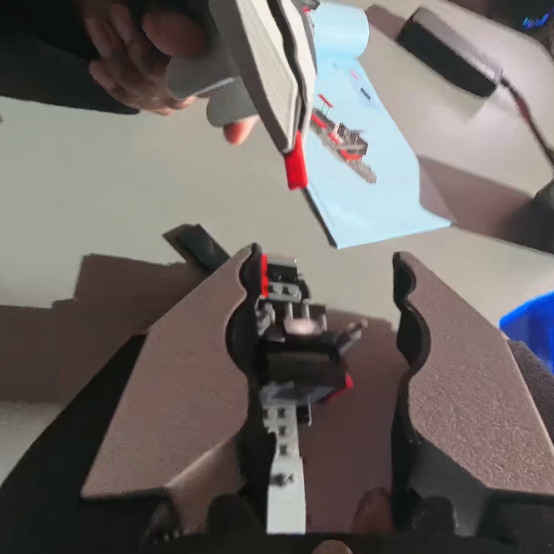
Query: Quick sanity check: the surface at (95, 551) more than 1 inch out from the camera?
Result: yep
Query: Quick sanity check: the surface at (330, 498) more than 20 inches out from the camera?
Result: nope
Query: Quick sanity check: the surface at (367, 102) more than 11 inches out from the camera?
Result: yep
